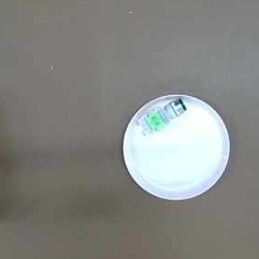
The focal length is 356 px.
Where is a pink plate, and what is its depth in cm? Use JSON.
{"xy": [176, 147], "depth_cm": 63.0}
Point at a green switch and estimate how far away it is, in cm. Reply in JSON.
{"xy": [161, 117], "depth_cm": 59.9}
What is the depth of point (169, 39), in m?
0.608
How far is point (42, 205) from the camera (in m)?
0.665
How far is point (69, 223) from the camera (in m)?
0.667
